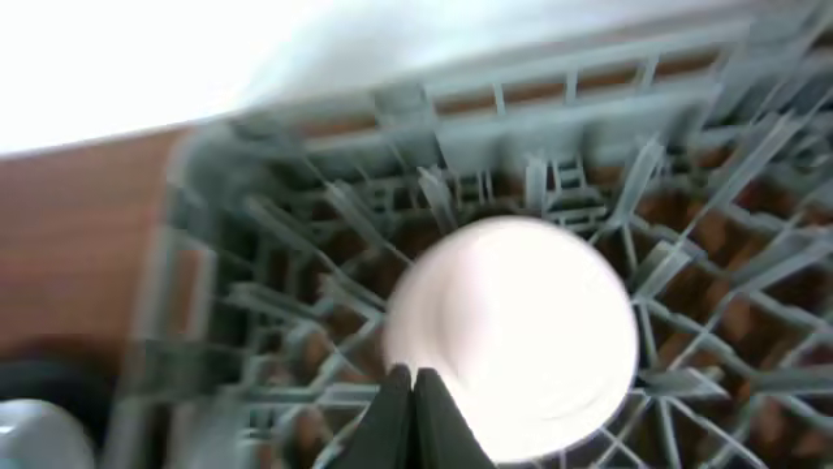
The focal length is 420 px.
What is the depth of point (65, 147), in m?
0.467
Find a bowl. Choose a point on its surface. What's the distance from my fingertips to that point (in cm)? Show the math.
Where the fingertips would meet: at (412, 388), depth: about 9.5 cm
Bowl: at (513, 331), depth: about 18.2 cm
Ahead = object depth - fingertip depth = 18.2 - 9.5 = 8.7 cm
Right of the fingertips: about 4.4 cm
Down from the fingertips: about 0.8 cm
Distance = sqrt(ahead^2 + right^2 + down^2) = sqrt(8.7^2 + 4.4^2 + 0.8^2) = 9.8 cm
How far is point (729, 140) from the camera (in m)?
0.269
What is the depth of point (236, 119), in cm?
27.3
